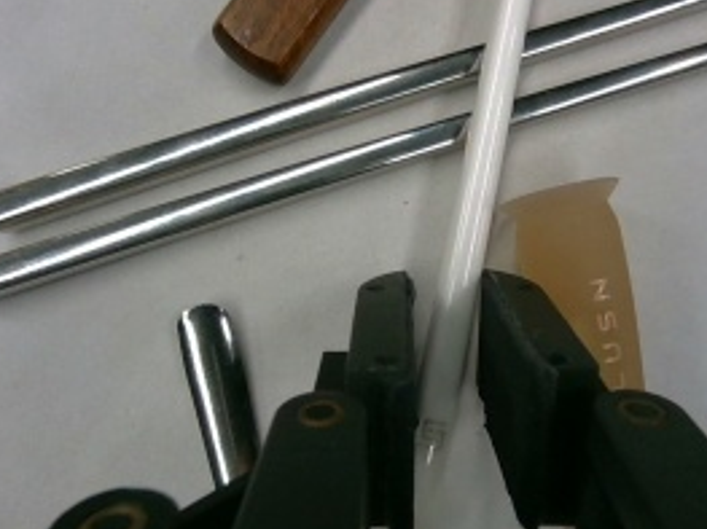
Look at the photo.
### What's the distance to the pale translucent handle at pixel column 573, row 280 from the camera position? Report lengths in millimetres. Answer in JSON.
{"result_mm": 95}

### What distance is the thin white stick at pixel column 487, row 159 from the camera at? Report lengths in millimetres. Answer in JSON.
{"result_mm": 109}

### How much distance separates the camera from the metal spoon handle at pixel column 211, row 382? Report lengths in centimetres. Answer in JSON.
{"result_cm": 10.7}

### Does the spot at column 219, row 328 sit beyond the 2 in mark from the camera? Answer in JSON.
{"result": true}

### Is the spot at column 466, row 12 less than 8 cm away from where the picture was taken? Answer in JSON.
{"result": false}

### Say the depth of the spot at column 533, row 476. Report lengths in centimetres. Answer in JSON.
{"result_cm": 6.8}

